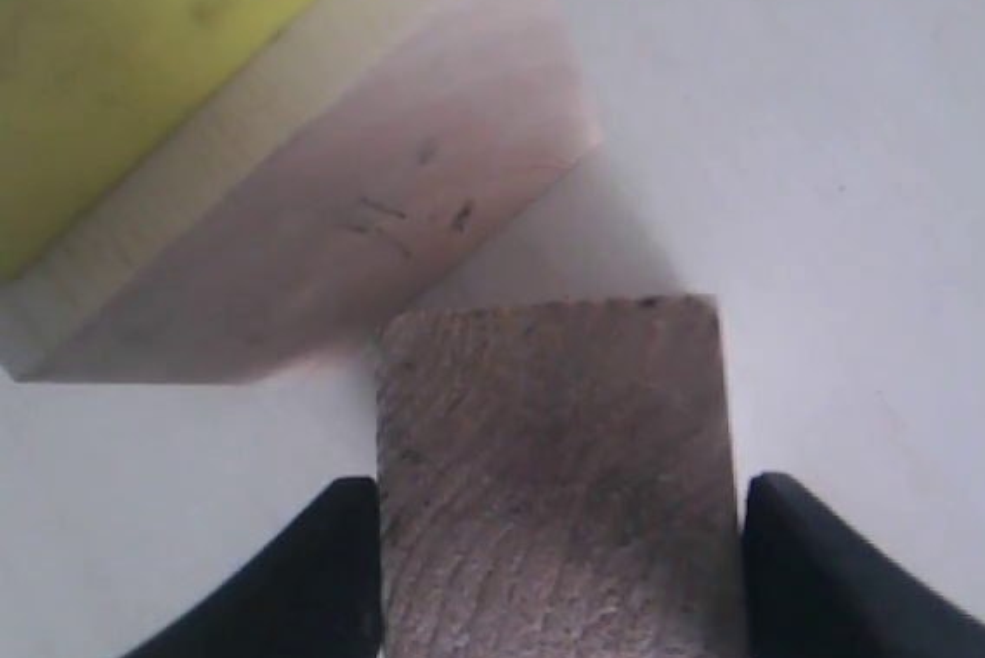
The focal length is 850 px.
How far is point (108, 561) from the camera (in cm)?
17.8
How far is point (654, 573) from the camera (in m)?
0.111
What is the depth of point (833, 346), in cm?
15.9
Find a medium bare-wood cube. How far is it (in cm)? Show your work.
Location: (560, 535)
Edge pixels: (381, 493), (733, 484)
Apparent size = √((733 - 381)² + (493 - 484)²) = 352 px
Physical size ≈ 4.8 cm
Distance from the camera = focal length · physical size / apparent size = 850 · 4.8 / 352 = 11.6 cm
